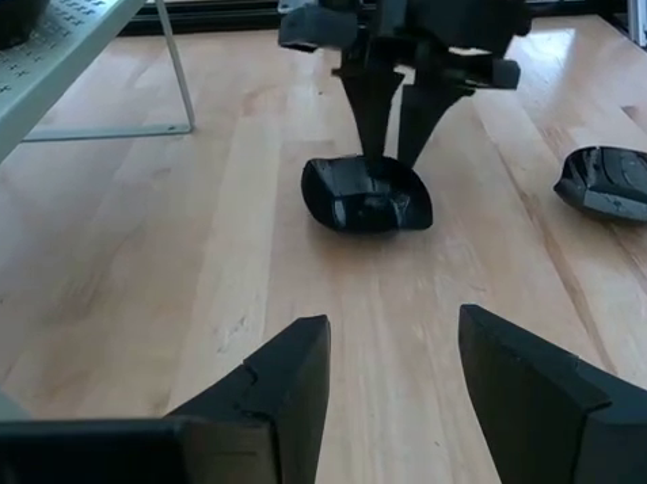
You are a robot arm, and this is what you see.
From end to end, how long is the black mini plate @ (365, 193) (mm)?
close to 86 mm
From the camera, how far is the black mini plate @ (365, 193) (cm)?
I'd say 28.9 cm.
